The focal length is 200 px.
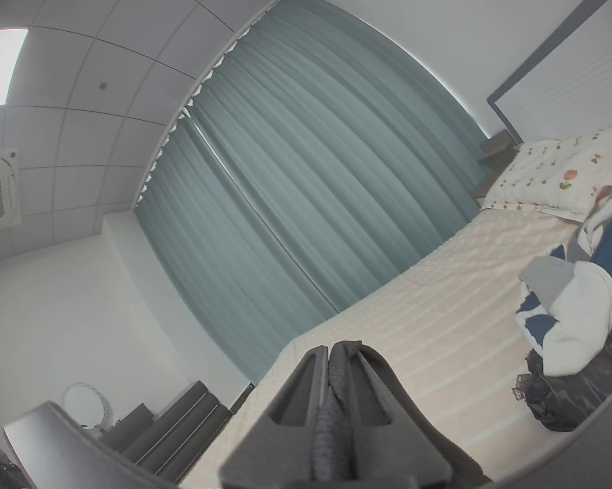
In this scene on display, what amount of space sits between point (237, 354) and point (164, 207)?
1933 millimetres

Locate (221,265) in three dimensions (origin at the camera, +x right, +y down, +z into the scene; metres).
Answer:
(-0.849, 0.207, 1.984)

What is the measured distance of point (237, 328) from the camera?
2101 mm

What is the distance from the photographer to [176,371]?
1966 millimetres

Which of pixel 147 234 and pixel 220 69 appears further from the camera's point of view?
pixel 147 234

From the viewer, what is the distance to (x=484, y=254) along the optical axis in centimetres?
57.1

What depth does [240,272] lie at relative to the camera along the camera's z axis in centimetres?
190.8

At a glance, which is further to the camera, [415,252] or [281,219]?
[281,219]

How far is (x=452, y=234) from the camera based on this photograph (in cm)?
119.9

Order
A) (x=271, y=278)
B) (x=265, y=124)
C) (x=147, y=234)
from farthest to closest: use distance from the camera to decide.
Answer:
(x=147, y=234)
(x=271, y=278)
(x=265, y=124)

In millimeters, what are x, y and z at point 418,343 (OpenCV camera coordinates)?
(323, 291, 507)

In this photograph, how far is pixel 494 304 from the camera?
0.378 m

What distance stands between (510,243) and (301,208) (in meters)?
1.314

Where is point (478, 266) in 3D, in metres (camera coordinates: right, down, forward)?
(0.590, 0.078, 0.559)

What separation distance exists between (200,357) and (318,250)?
6.213 feet

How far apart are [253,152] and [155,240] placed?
1.834 meters

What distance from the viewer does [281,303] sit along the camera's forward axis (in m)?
1.811

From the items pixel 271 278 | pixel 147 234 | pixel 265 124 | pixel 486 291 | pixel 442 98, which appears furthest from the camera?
pixel 147 234

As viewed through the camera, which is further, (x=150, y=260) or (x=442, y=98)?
(x=150, y=260)

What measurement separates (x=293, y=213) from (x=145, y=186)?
7.248 feet

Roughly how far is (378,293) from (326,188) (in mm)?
826

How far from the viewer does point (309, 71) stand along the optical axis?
130.3cm

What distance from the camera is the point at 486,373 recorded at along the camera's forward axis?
0.858 feet
